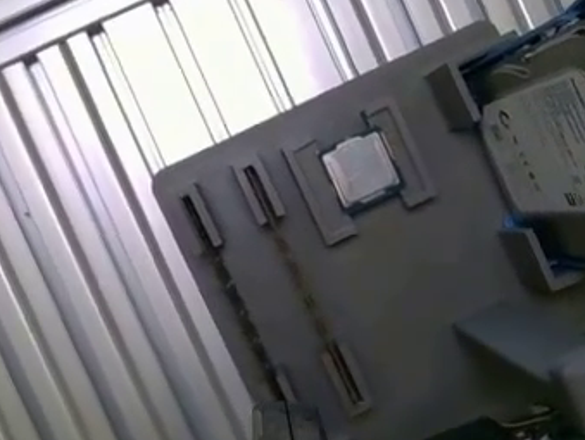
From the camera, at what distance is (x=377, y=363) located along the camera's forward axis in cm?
37.7

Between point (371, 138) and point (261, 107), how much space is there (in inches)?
2.47

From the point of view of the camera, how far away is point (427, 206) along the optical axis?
0.376m

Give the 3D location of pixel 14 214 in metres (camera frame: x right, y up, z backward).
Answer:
(-0.155, 0.003, -0.368)

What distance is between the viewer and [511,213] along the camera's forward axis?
14.83 inches

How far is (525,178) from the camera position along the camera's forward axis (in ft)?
1.121

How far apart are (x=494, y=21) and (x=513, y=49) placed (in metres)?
0.088

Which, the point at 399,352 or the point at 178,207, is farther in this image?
the point at 399,352

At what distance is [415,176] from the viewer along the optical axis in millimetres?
368

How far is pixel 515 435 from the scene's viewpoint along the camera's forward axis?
12.87 inches

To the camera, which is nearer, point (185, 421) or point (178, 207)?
point (178, 207)

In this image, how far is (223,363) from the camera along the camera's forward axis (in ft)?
1.236

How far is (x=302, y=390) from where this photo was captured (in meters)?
0.374

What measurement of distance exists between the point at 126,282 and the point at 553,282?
0.724 feet

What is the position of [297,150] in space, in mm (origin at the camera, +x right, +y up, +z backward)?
(2, 36, -363)

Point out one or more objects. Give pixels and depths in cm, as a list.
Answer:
- ram (297, 301): 37.2 cm

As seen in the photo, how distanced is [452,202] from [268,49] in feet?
0.429
